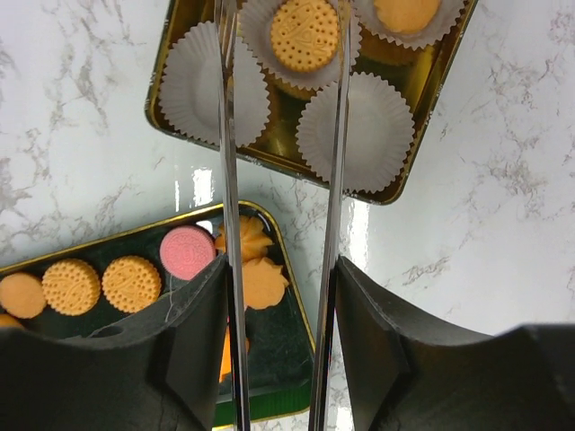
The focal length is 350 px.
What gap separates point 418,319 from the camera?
81 millimetres

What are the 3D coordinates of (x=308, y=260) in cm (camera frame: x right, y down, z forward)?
(1.8, 3.6, 28.3)

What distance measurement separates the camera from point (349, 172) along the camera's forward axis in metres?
0.249

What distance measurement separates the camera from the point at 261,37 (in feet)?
0.761

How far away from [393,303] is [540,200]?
234 mm

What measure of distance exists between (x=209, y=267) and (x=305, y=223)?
0.155 meters

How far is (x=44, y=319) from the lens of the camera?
30.9 cm

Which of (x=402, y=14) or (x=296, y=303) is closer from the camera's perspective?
(x=402, y=14)

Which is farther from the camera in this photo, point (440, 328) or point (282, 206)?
point (282, 206)

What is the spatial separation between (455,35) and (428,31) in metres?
0.023

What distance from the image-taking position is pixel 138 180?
0.284 m

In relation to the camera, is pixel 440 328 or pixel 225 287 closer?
pixel 440 328

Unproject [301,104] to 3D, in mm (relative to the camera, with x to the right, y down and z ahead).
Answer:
(10, -75, 235)

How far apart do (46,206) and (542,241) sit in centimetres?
40.1

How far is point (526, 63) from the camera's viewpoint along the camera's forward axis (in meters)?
0.243

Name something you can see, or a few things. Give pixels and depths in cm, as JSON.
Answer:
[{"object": "gold tin", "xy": [286, 126], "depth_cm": 24.1}]

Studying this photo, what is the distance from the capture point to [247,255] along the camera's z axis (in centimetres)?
27.0

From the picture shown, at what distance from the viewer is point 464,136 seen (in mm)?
256
